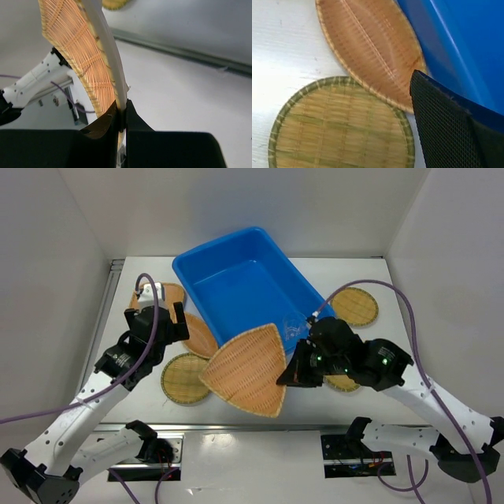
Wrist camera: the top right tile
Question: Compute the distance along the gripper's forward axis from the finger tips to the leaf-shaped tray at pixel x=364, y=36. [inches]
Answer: 6.8 in

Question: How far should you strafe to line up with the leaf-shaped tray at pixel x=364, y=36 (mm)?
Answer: 40 mm to the right

